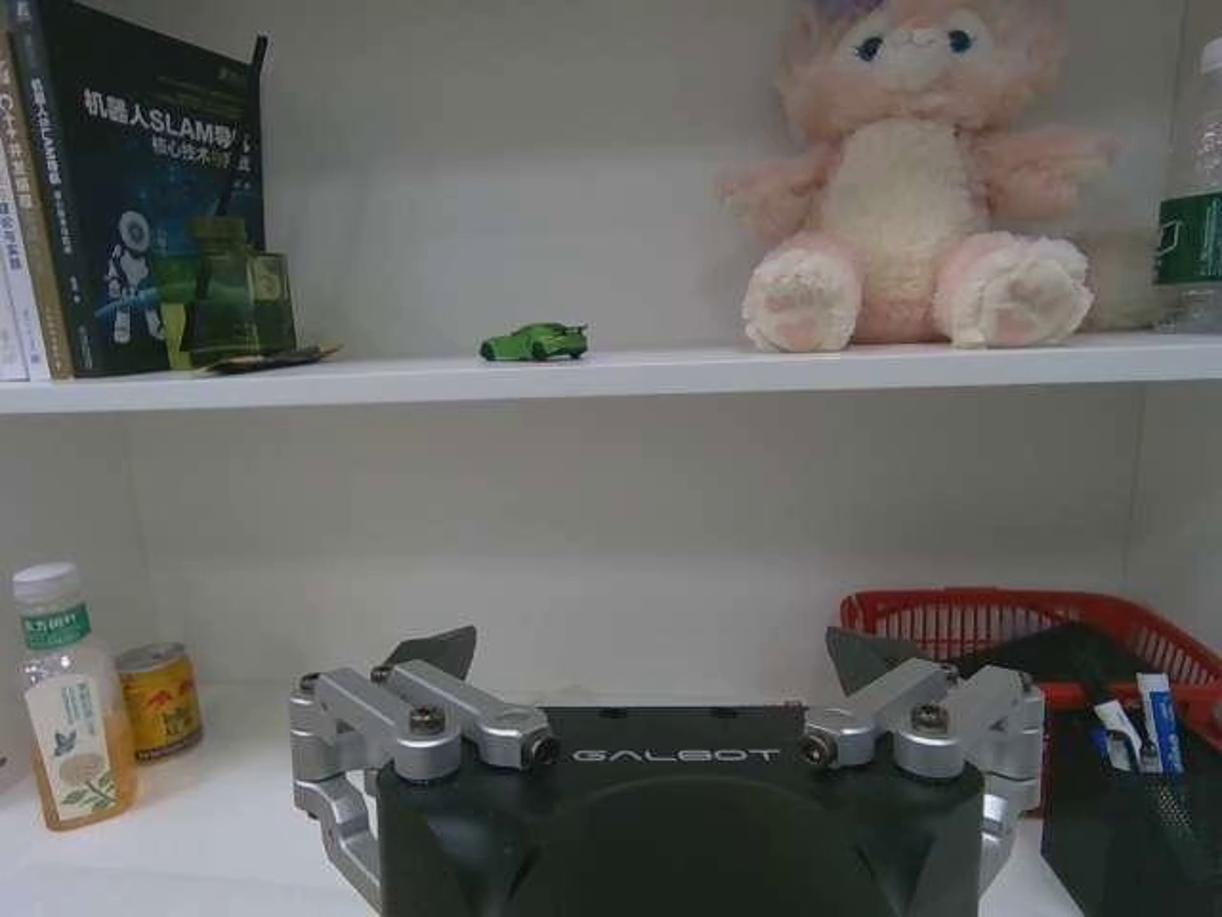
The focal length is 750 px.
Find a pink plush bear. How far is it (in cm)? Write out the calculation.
Pixel: (902, 90)
Edge pixels: (737, 175), (1091, 175)
Apparent size = 1091 - 737 = 354 px
Real size ≈ 22.7 cm
Depth = focal length * real size / apparent size = 750 * 22.7 / 354 = 48.1 cm
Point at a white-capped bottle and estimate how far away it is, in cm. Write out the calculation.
Pixel: (69, 682)
Edge pixels: (49, 564), (95, 821)
Apparent size = sqrt((95 - 49)^2 + (821 - 564)^2) = 261 px
Real size ≈ 20.7 cm
Depth = focal length * real size / apparent size = 750 * 20.7 / 261 = 59.5 cm
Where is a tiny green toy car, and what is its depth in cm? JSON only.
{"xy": [545, 342], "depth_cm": 48.8}
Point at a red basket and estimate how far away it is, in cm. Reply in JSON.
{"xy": [948, 621], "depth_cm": 67.8}
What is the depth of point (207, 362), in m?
0.599
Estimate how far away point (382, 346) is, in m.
0.708
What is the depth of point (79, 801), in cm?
57.8
